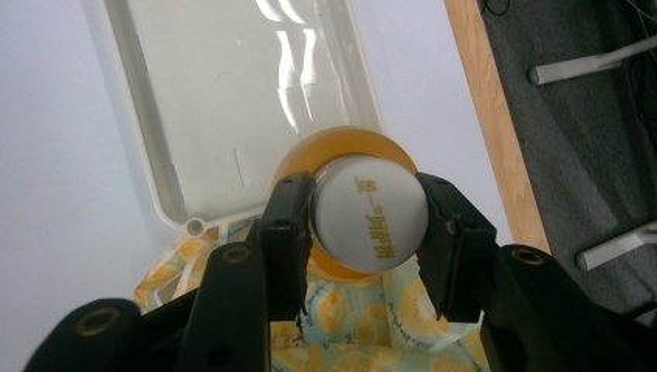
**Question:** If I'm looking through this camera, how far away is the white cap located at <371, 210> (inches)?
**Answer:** Roughly 4 in from the viewpoint.

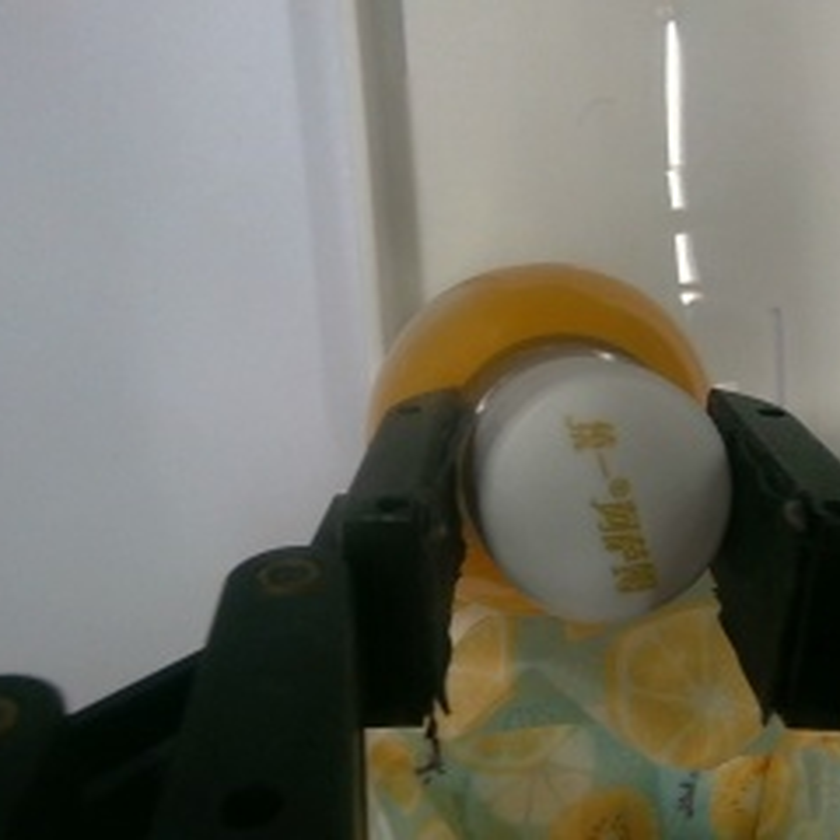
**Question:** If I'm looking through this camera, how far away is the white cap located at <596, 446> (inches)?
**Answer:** Roughly 4 in from the viewpoint.

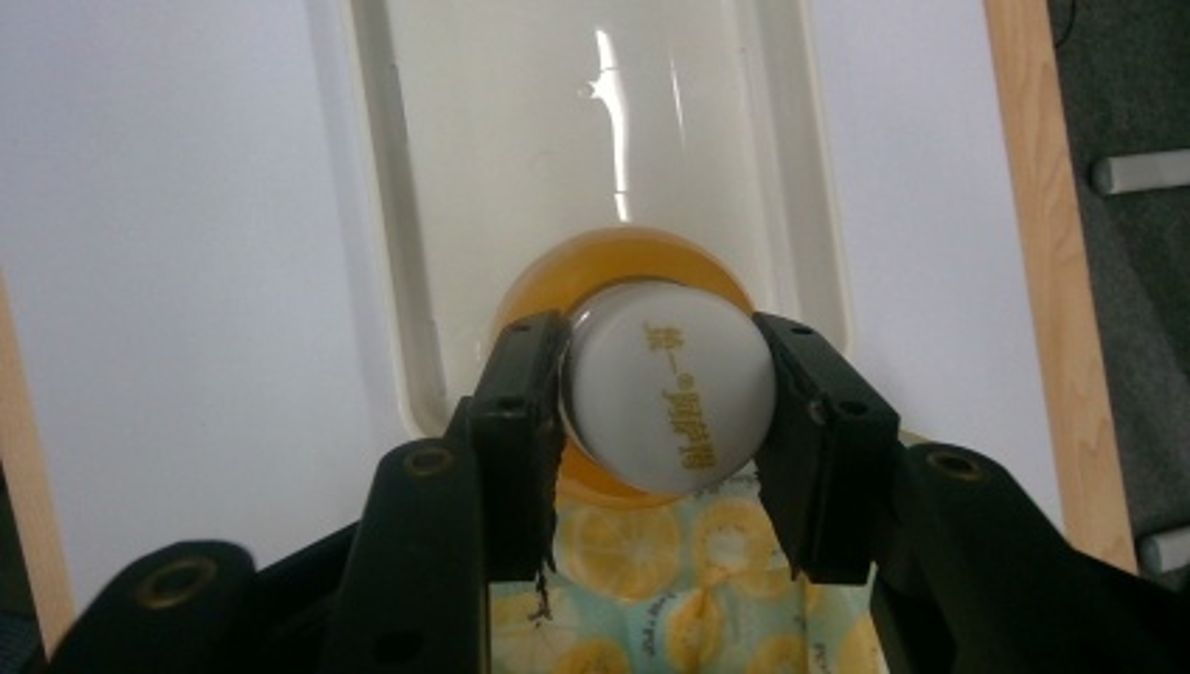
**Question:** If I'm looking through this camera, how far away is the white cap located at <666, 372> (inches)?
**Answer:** Roughly 4 in from the viewpoint.

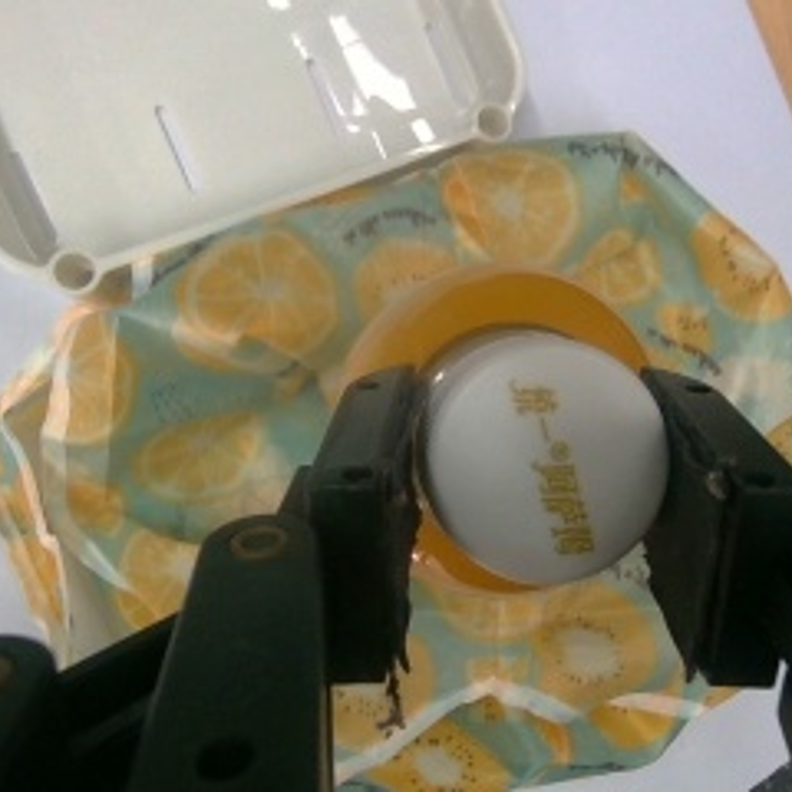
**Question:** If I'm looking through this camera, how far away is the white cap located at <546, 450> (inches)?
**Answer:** Roughly 4 in from the viewpoint.

